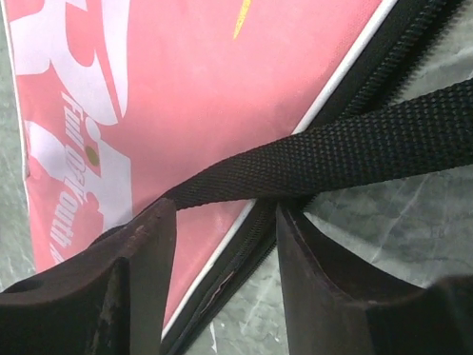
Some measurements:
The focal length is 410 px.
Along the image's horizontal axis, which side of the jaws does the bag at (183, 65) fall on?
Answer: left
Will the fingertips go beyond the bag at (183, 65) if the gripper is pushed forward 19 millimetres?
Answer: No
